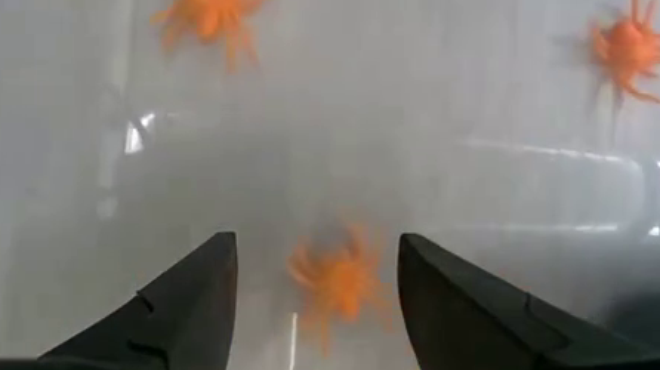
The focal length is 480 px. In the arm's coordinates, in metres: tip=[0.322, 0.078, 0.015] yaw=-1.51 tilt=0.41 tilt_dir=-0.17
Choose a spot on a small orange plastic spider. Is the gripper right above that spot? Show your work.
Small orange plastic spider: at (339, 283)
Where the gripper would land: (315, 252)
Offset right in the picture: about 0.007 m
Offset up in the picture: about -0.008 m
Picture right, in the arm's axes = (cos(yaw), sin(yaw)) = (cos(-1.51), sin(-1.51)) = (0.061, -0.998)
Picture up, in the arm's axes = (-sin(yaw), cos(yaw)) = (0.998, 0.061)
Move = offset right * picture right + offset up * picture up = 0.007 * (0.061, -0.998) + (-0.008) * (0.998, 0.061) = (-0.008, -0.007) m
Goal = tip + move = (0.322, 0.078) + (-0.008, -0.007) = (0.314, 0.071) m
Length of the move = sqrt((-0.008)^2 + (-0.007)^2) = 0.011 m
Lined up (within 0.02 m)? 0.011 < 0.02, so yes
